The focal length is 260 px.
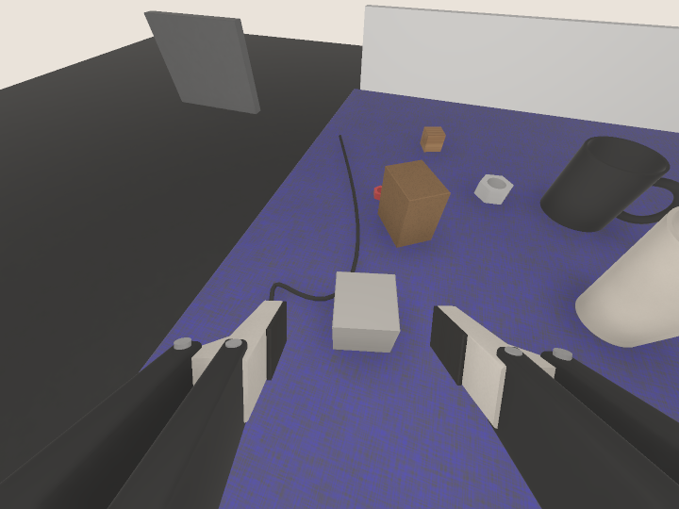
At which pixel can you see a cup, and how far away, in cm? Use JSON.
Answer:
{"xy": [637, 290], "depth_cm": 20.3}

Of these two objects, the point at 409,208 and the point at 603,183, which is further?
the point at 603,183

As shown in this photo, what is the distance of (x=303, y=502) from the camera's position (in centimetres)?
17.6

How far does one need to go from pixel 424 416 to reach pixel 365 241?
0.610 feet

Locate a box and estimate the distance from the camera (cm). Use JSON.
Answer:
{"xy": [411, 202], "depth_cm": 25.9}

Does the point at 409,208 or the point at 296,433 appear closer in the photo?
the point at 296,433

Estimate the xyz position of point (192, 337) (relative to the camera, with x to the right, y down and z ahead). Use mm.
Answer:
(-137, 78, 246)

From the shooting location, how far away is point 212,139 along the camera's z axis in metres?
2.222

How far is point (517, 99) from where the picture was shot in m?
0.612

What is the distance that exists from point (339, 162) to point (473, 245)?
24.0cm

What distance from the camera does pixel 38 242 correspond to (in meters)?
1.507

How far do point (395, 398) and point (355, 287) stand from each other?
0.096 meters

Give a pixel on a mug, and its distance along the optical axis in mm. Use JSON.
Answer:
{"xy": [605, 185], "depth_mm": 287}

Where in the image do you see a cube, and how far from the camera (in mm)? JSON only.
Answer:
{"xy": [365, 312], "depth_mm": 207}

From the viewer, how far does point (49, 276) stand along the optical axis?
1365 mm

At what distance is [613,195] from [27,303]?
2.080 metres

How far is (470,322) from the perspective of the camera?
0.351 ft

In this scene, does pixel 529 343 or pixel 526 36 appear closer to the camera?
pixel 529 343

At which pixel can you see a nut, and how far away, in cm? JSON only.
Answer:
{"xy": [377, 192], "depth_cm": 36.3}

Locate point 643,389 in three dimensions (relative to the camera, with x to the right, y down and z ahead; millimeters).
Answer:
(255, 114, 220)

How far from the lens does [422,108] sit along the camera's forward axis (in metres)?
0.549

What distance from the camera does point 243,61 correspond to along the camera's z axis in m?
2.184
